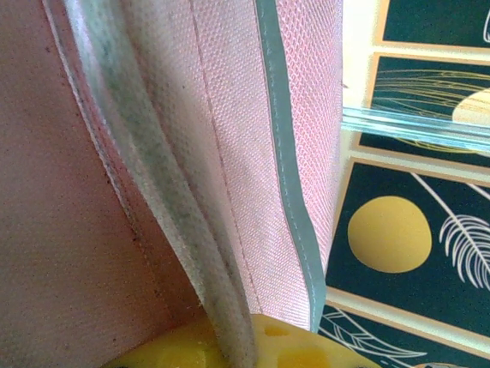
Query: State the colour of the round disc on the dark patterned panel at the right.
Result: The round disc is gold.
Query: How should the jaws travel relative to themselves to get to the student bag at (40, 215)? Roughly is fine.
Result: 34 mm to the left, 45 mm up and 17 mm back
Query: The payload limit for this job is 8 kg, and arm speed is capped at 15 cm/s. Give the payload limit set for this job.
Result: The payload limit is 8 kg.
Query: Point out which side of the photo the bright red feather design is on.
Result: The feather design is white rather than bright red, and it is on the right side of the photo.
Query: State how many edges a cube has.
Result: A cube has twelve edges.
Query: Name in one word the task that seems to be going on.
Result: Grasping
